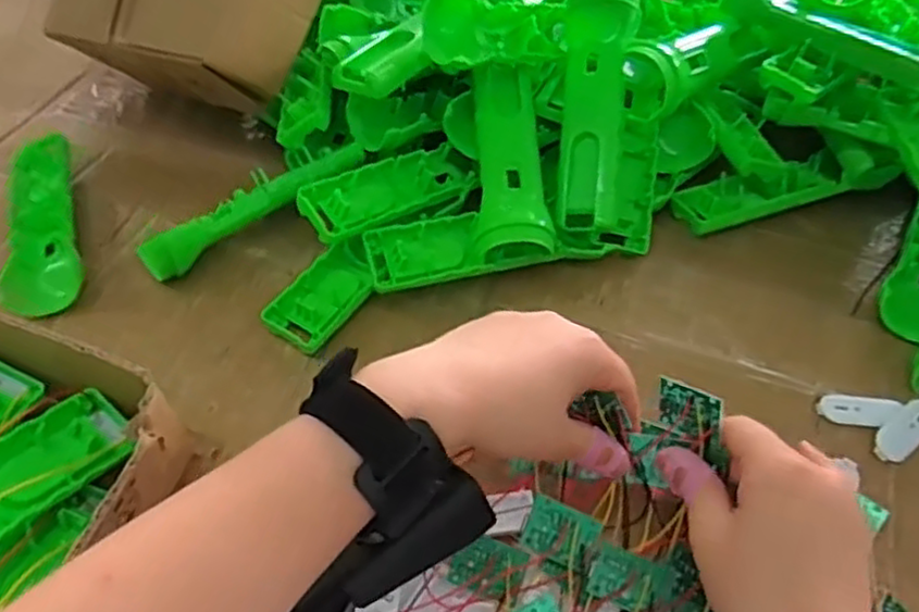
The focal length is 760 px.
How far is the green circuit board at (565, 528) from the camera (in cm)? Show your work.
Edges: (528, 513), (594, 544)
True size ≈ 3.5 cm
Size in the image = √((594 - 528)² + (544 - 513)²) = 73 px
Distance = focal length · true size / size in the image = 760 · 3.5 / 73 = 36.4 cm
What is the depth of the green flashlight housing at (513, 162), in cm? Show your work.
Edges: (514, 65), (514, 246)
True size ≈ 12.1 cm
Size in the image = 246 - 65 = 181 px
Distance = focal length · true size / size in the image = 760 · 12.1 / 181 = 50.8 cm
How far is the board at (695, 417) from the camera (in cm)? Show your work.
Edges: (661, 376), (718, 455)
True size ≈ 4.6 cm
Size in the image = √((718 - 661)² + (455 - 376)²) = 97 px
Distance = focal length · true size / size in the image = 760 · 4.6 / 97 = 36.0 cm
